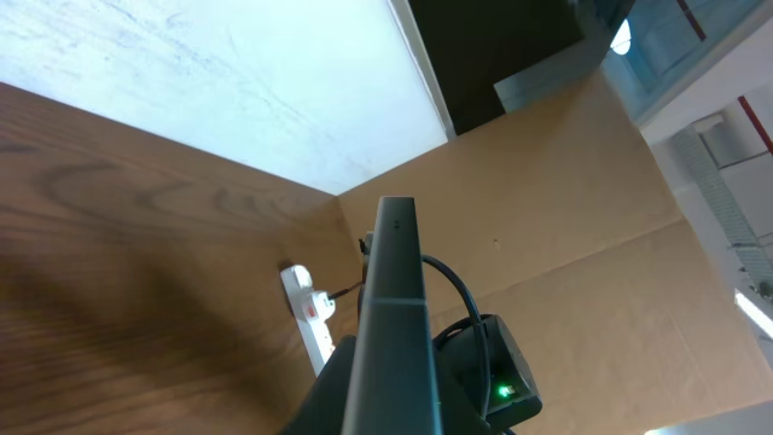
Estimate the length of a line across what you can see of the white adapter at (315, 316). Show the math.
Actual span ≈ 6.5 cm
Edge pixels: (297, 323), (333, 310)
Apparent span = √((333 - 297)² + (323 - 310)²) = 38 px
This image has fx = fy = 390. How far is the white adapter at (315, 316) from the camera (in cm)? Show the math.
Distance = focal length · actual span / apparent span = 390 · 6.5 / 38 = 66.7 cm
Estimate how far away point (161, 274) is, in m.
0.445
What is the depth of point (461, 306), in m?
0.994
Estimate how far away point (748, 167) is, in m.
2.514
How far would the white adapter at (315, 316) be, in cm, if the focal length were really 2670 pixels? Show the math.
Distance = focal length · actual span / apparent span = 2670 · 6.5 / 38 = 456.7 cm
